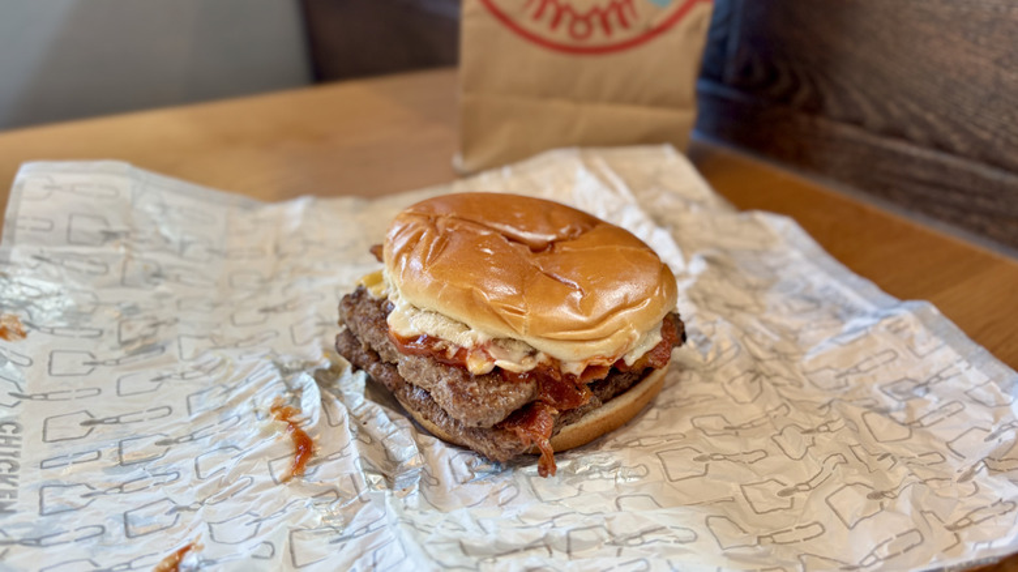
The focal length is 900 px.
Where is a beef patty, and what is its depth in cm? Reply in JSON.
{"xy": [453, 383], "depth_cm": 31.0}
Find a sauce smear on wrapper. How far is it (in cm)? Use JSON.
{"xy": [296, 438], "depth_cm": 32.0}
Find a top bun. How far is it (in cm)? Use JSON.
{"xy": [530, 272], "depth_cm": 32.3}
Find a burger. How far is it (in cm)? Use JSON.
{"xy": [513, 324], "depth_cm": 30.5}
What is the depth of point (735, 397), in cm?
35.5
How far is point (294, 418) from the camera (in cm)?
33.1
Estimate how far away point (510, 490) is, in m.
0.306
